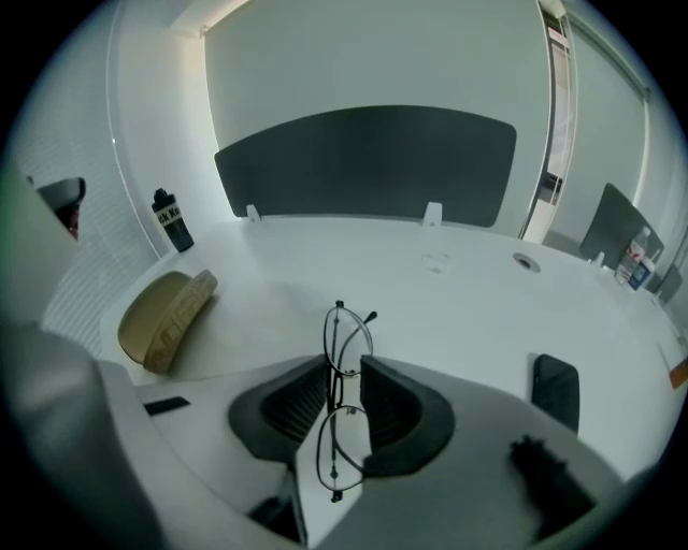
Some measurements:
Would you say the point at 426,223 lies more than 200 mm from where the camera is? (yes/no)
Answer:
Yes.
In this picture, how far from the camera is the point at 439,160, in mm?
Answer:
Roughly 261 mm.
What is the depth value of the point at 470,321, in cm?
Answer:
Roughly 16.3 cm.
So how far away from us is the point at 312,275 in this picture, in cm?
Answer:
Roughly 25.3 cm.
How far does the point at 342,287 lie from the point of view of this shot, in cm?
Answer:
Roughly 22.8 cm.
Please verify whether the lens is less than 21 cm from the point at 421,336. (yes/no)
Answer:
Yes.
